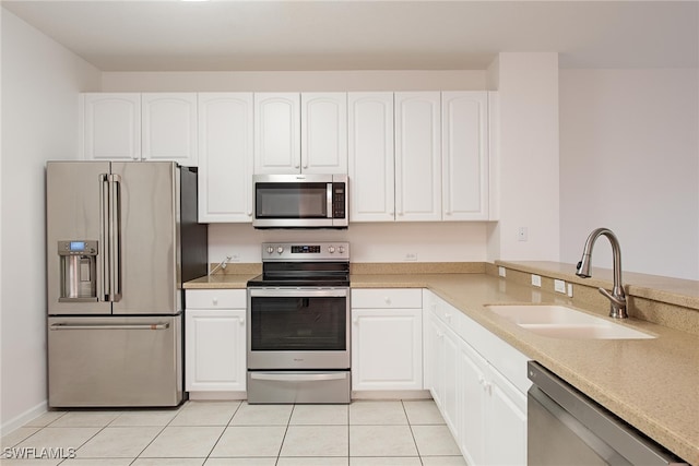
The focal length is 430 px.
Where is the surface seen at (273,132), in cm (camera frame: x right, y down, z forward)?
(-57, -75, 320)

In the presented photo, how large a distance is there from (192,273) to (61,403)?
1.15 metres

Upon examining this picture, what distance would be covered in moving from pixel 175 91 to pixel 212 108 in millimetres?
566

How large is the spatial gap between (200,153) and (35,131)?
3.32ft

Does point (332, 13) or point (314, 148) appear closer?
point (332, 13)

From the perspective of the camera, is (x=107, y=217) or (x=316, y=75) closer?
(x=107, y=217)

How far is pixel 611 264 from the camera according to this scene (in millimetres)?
3535

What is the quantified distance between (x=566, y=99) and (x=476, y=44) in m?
1.06

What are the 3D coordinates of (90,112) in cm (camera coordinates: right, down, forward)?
(-194, -90, 318)

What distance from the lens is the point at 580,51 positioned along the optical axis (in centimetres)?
316

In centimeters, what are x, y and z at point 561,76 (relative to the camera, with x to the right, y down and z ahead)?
(176, -130, 353)

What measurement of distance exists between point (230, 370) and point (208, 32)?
7.44ft

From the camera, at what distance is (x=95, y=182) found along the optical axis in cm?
274

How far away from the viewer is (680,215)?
3.55 meters

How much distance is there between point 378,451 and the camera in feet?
7.47

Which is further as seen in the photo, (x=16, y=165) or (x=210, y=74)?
(x=210, y=74)

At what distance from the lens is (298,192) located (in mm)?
3111

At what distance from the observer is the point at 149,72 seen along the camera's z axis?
11.5 feet

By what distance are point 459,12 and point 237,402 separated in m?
2.93

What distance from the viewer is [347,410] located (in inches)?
110

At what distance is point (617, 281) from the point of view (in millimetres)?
1649
